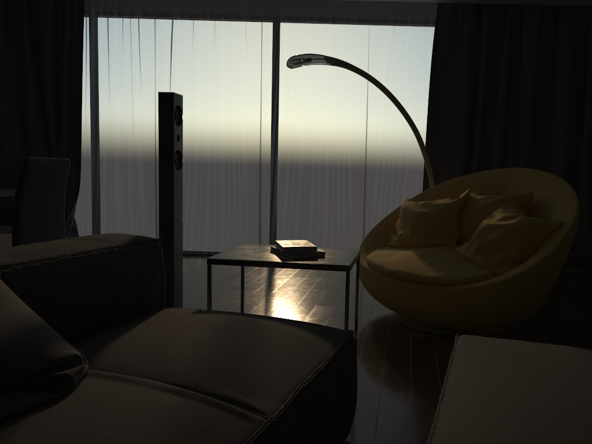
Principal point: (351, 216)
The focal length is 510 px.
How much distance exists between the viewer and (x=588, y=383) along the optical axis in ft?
4.12

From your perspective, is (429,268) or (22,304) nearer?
(22,304)

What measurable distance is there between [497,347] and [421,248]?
1.75 metres

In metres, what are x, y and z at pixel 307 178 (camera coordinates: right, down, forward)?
(-0.46, -0.40, 5.29)

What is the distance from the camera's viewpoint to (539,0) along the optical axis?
177 inches

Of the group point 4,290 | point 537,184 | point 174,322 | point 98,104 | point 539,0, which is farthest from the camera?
point 98,104

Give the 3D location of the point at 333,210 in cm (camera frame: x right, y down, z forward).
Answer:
(-20, -7, 533)

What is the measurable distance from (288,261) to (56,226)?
176 cm

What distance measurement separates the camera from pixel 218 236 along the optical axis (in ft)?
17.5

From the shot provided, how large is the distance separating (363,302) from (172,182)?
71.1 inches

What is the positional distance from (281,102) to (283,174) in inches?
29.1

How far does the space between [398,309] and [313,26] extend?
10.9ft

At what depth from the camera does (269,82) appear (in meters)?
5.22

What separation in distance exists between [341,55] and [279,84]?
27.9 inches

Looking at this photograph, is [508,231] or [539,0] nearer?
[508,231]

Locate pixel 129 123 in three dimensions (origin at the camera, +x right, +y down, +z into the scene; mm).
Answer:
(-2310, -973, 5291)

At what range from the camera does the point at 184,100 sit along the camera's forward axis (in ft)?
17.2

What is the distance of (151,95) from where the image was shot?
5242 mm

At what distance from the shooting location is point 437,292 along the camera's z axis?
2.78 metres

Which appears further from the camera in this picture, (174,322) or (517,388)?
(174,322)

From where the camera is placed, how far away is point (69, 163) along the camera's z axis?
9.97 feet

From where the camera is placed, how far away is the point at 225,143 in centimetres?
531

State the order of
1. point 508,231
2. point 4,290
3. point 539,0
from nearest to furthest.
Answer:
point 4,290 < point 508,231 < point 539,0
